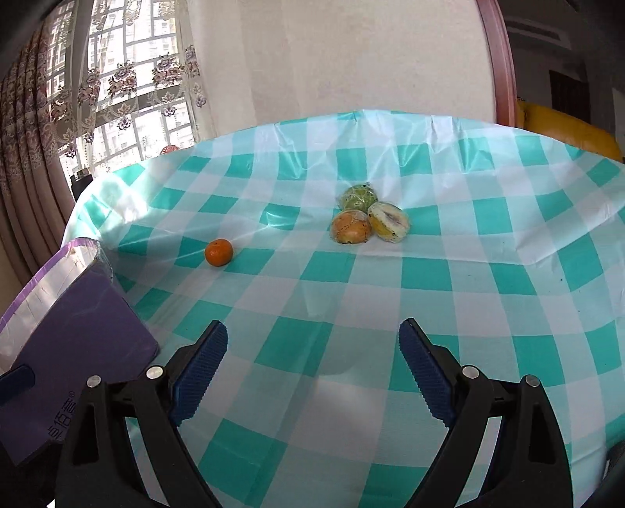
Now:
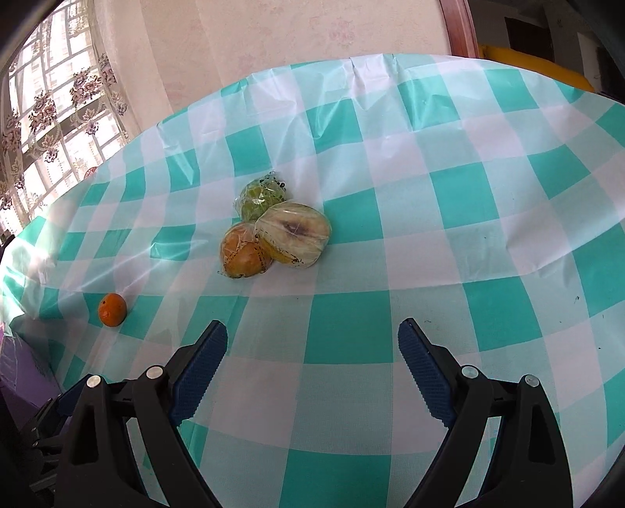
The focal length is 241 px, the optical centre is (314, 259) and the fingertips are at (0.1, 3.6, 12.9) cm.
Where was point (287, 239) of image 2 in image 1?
[389, 222]
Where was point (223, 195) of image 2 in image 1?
[326, 191]
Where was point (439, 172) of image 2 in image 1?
[478, 200]
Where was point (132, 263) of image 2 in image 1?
[241, 223]
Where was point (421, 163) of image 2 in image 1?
[467, 194]
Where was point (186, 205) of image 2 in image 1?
[293, 192]
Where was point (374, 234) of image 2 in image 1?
[435, 232]
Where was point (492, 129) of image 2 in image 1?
[514, 176]
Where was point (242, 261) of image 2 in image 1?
[351, 232]
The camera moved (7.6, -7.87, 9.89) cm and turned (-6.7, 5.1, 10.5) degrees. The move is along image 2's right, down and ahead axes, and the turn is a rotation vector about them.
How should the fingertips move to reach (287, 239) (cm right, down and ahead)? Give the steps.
Same point in image 1: (389, 222)
Lens distortion: too large to triangulate
Depth ≈ 19.1 cm
Right of the camera = (x - centre x) * depth / focal length = (287 - 314) * 19.1 / 241 = -2.1 cm
Down from the camera = (y - centre y) * depth / focal length = (239 - 259) * 19.1 / 241 = -1.6 cm
Offset = (right, down, depth) - fingertips = (-2.1, -1.6, 19.1) - (0.1, 3.6, 12.9) = (-2.2, -5.2, 6.2) cm
Would the fingertips close on that exact spot? no
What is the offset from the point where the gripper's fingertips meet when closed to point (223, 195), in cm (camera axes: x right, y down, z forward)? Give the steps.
Same point in image 1: (326, 191)
Lens distortion: too large to triangulate
Depth ≈ 28.4 cm
Right of the camera ≈ -11.6 cm
Down from the camera ≈ -8.1 cm
Offset = (right, down, depth) - fingertips = (-11.6, -8.1, 28.4) - (0.1, 3.6, 12.9) = (-11.7, -11.7, 15.5) cm
Would the fingertips close on that exact spot? no
